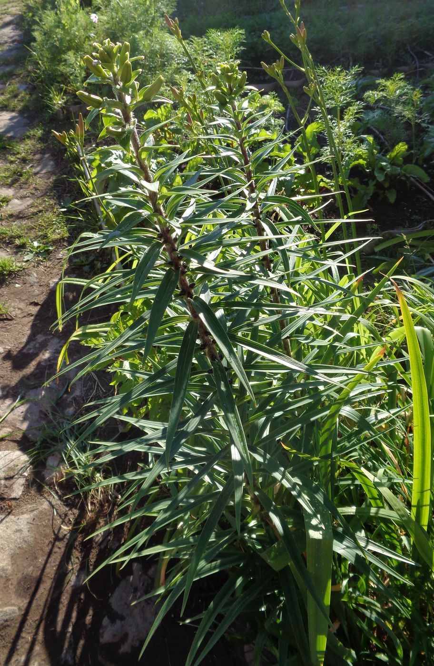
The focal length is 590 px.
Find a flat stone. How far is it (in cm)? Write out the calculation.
Pixel: (127, 615)
Opposite edges: (107, 664), (152, 567)
Apparent size = sqrt((152 - 107)^2 + (664 - 567)^2) = 107 px
Physical size ≈ 16.5 cm
Distance = focal length * physical size / apparent size = 590 * 16.5 / 107 = 91.0 cm
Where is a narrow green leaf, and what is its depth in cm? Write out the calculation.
Pixel: (235, 436)
Opposite edges: (218, 360), (239, 531)
Apparent size = sqrt((239 - 218)^2 + (531 - 360)^2) = 172 px
Physical size ≈ 16.0 cm
Distance = focal length * physical size / apparent size = 590 * 16.0 / 172 = 54.9 cm
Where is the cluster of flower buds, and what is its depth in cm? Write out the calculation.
Pixel: (121, 83)
Opposite edges: (109, 39), (122, 136)
Apparent size = sqrt((122 - 109)^2 + (136 - 39)^2) = 98 px
Physical size ≈ 9.1 cm
Distance = focal length * physical size / apparent size = 590 * 9.1 / 98 = 54.8 cm
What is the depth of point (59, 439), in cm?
119.9
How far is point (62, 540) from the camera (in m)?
1.03
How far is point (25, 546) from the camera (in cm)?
102.9
